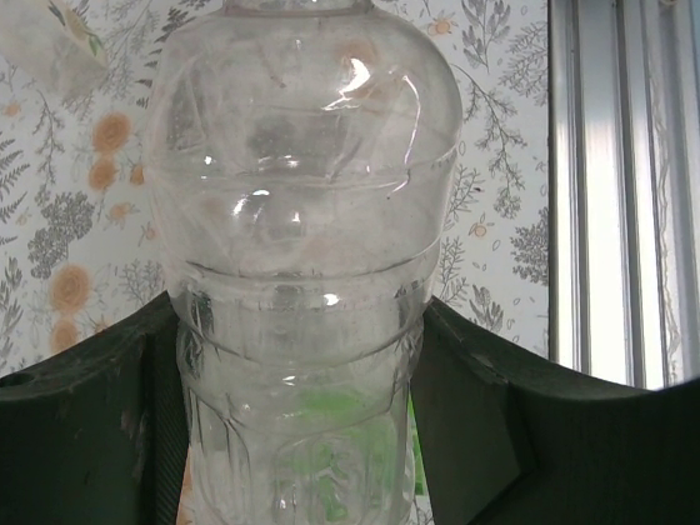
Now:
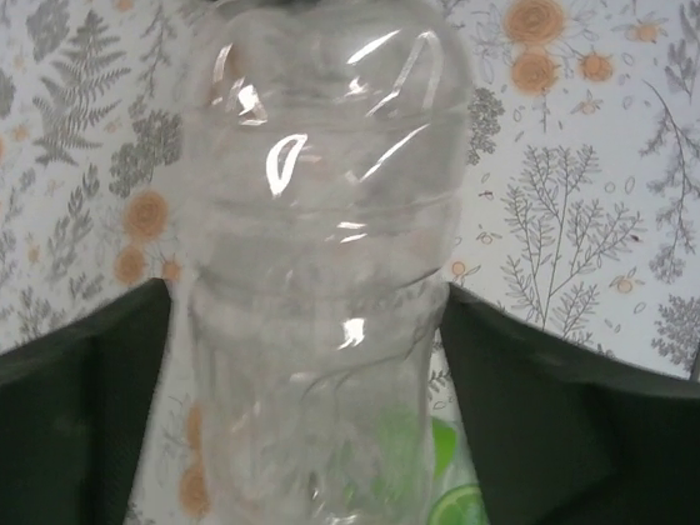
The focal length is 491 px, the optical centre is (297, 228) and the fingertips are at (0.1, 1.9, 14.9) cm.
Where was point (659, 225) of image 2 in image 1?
[492, 174]
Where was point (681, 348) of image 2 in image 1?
[536, 268]
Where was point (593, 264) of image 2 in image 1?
[451, 220]
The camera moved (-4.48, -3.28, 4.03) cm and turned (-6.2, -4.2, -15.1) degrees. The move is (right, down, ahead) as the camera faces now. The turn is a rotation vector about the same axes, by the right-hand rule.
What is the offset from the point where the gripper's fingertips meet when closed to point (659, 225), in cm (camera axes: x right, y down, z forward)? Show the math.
In image 1: (492, 174)
Lens distortion: small
Corrected for the turn = (492, 174) rotated by (6.2, 4.2, 15.1) degrees = (552, 178)
Parallax in x = 552 − 659 = -107 px
Pixels from centre = 552 − 297 = 255 px
Depth = (focal length × move right − pixels from centre × move ahead) ÷ parallax = (491 × (-4.48) − 255 × 4.03) ÷ (-107) = (-2199.68 − 1027.65) ÷ (-107) = -3227.33 ÷ (-107) = 30.2 cm
Right of the camera ≈ 22.5 cm
Down from the camera ≈ -0.2 cm
From the fingertips = (right, down, depth) − fingertips = (22.5, -0.2, 30.2) − (0.1, 1.9, 14.9) = (22.4, -2.1, 15.3) cm
Would the fingertips close on that exact spot? no
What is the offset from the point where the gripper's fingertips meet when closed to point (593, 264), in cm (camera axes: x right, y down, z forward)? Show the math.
In image 1: (451, 220)
Lens distortion: small
Corrected for the turn = (451, 220) rotated by (6.2, 4.2, 15.1) degrees = (495, 213)
Parallax in x = 495 − 593 = -98 px
Pixels from centre = 495 − 297 = 198 px
Depth = (focal length × move right − pixels from centre × move ahead) ÷ parallax = (491 × (-4.48) − 198 × 4.03) ÷ (-98) = (-2199.68 − 797.94) ÷ (-98) = -2997.62 ÷ (-98) = 30.6 cm
Right of the camera ≈ 18.6 cm
Down from the camera ≈ 2.3 cm
From the fingertips = (right, down, depth) − fingertips = (18.6, 2.3, 30.6) − (0.1, 1.9, 14.9) = (18.5, 0.4, 15.7) cm
Would the fingertips close on that exact spot? no
